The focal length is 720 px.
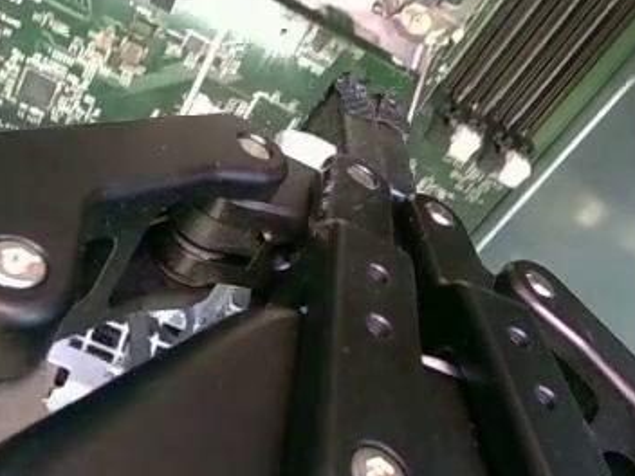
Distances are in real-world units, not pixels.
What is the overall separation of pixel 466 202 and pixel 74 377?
14.6cm

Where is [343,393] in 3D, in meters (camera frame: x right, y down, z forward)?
(0.002, 0.015, 0.071)

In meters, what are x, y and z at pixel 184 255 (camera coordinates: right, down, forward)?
(-0.020, 0.002, 0.109)

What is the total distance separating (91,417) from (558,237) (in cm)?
19.2

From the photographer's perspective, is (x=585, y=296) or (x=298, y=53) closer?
(x=585, y=296)

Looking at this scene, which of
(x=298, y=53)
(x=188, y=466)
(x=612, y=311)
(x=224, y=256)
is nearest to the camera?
(x=188, y=466)

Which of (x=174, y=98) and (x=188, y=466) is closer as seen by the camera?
(x=188, y=466)

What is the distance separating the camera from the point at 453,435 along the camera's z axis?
0.084 metres

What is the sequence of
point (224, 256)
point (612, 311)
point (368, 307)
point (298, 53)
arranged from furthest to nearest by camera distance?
point (298, 53), point (612, 311), point (224, 256), point (368, 307)

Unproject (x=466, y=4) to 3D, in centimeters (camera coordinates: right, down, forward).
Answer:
(4.5, -7.1, 21.3)

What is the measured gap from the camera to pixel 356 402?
7.1cm

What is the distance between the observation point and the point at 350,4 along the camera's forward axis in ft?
0.693

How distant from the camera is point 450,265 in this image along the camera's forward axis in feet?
0.381

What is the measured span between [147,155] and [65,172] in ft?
0.047

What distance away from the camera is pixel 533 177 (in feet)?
0.828

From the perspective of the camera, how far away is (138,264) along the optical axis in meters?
0.107

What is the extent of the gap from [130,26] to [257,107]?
49 millimetres

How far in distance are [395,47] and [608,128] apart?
73 millimetres

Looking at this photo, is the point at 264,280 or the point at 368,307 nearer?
the point at 368,307

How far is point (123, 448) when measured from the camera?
0.203 ft

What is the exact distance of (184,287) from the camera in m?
0.109

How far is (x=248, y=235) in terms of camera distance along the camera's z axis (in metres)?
0.111
